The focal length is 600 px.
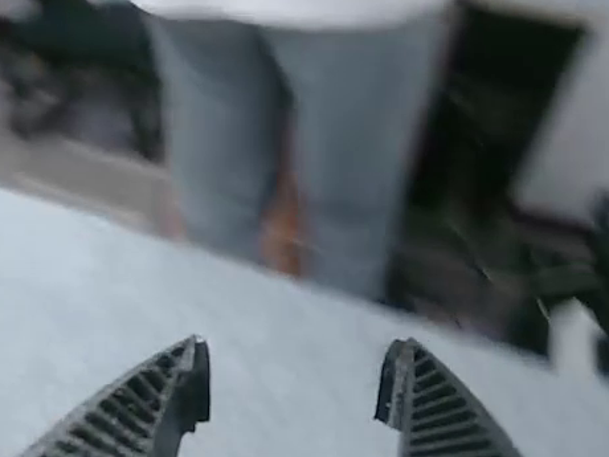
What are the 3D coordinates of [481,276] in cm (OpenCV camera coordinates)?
(40.7, 11.1, 144.0)

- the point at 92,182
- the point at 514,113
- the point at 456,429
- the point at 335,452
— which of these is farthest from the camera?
the point at 92,182

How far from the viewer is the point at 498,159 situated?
1.355m

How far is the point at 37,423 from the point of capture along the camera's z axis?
0.426 metres

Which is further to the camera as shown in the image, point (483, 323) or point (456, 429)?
point (483, 323)

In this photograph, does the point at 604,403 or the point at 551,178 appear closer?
the point at 604,403

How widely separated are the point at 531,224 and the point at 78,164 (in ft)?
3.969

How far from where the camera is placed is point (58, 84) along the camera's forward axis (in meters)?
1.866

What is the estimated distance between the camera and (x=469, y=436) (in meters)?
0.096

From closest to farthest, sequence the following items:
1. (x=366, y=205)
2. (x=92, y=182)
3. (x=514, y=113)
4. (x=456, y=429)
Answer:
(x=456, y=429)
(x=366, y=205)
(x=514, y=113)
(x=92, y=182)

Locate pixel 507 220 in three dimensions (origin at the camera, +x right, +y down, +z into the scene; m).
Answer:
(0.487, -0.018, 1.509)

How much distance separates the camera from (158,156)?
5.666 ft

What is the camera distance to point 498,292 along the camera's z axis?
1.407 meters

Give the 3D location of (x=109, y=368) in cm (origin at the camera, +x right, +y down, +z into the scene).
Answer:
(-15.6, 11.2, 46.9)

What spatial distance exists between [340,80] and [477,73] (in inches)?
24.71

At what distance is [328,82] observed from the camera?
2.143 ft

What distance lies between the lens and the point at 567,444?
0.474 m

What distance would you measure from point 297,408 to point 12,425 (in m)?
0.212

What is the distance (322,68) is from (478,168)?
31.99 inches

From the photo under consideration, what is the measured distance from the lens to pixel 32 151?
5.509 feet

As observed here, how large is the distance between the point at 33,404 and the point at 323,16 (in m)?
0.422

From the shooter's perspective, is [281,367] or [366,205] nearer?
[281,367]

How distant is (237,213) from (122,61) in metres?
0.792
